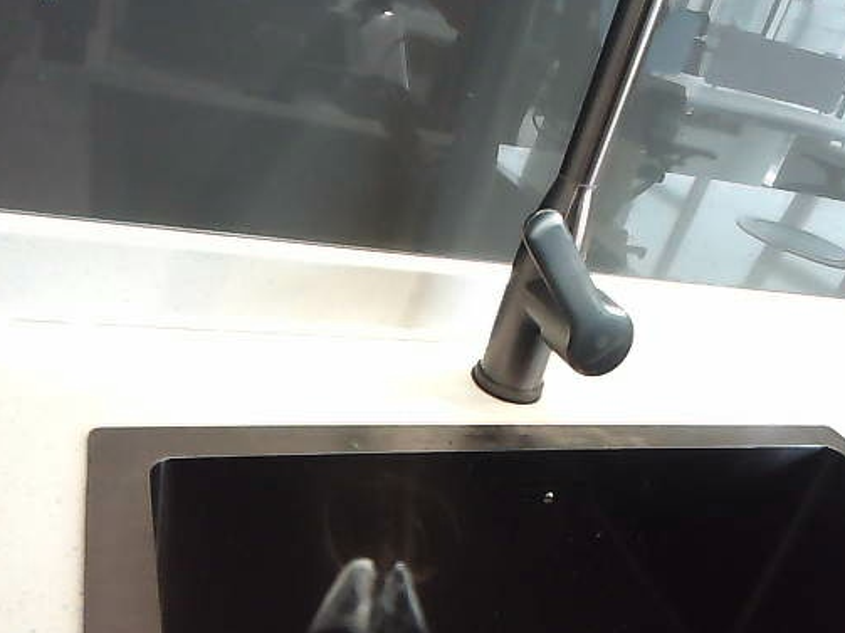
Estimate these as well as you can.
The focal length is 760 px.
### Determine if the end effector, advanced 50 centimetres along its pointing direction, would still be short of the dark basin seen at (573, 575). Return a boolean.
False

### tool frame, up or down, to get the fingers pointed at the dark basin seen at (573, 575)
Down.

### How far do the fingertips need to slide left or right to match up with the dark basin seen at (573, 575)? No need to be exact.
8 centimetres to the right.

